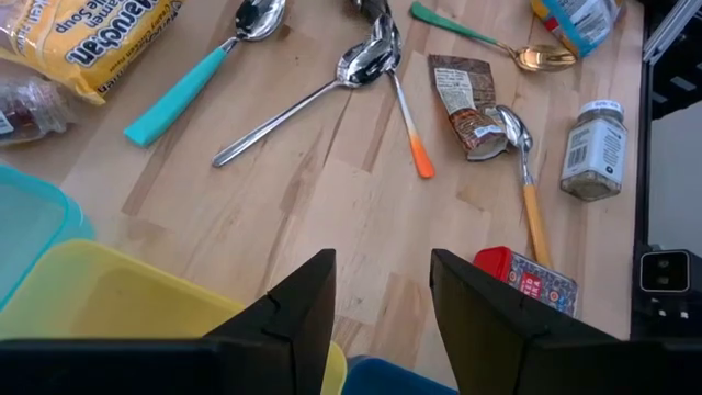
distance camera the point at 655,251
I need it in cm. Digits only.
37.6
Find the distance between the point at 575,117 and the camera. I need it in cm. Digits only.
42.8
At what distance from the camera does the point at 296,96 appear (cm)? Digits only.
33.2
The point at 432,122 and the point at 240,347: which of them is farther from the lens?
point at 432,122
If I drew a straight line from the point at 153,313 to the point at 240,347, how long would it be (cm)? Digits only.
26.5
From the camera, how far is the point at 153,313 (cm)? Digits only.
25.5
